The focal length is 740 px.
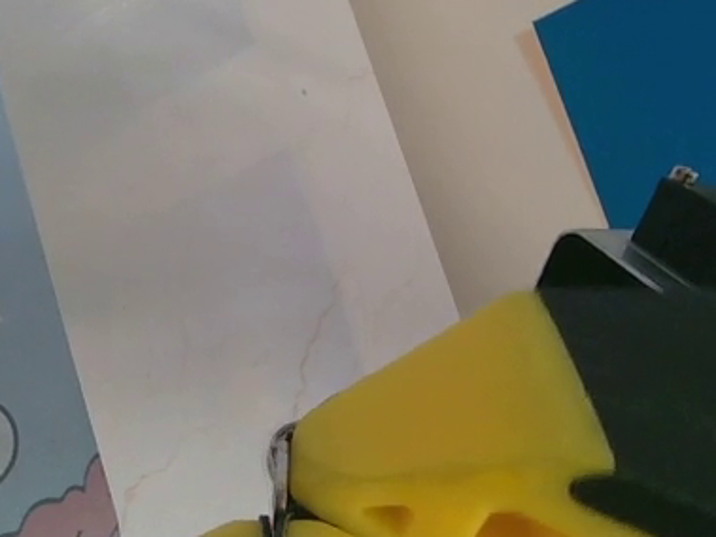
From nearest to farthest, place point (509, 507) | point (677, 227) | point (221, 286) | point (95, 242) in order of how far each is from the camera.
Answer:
point (509, 507)
point (677, 227)
point (95, 242)
point (221, 286)

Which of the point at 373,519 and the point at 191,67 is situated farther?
the point at 191,67

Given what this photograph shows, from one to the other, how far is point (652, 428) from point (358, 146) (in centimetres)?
47.8

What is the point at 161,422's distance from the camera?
0.271 m

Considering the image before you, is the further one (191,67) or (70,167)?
(191,67)

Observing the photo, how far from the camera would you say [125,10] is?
345mm

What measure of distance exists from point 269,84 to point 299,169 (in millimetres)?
57

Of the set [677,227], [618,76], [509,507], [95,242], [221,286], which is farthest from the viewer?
[618,76]

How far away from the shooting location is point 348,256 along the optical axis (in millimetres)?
471

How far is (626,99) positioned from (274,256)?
1.183 ft

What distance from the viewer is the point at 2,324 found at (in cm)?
13.5

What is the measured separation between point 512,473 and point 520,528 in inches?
0.40

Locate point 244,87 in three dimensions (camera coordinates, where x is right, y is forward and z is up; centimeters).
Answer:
(-6.6, 42.4, 10.4)

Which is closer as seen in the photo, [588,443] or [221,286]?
[588,443]

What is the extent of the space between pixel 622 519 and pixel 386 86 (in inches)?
24.98

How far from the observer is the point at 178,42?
377mm

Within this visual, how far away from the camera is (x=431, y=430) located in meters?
0.089

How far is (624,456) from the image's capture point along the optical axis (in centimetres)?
8.0

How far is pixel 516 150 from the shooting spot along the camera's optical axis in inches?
25.39

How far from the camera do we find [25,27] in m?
0.278

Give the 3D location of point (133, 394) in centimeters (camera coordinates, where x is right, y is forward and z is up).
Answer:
(-8.2, 26.3, -4.6)

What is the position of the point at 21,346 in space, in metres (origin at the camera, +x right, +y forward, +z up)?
(-0.065, 0.137, -0.015)
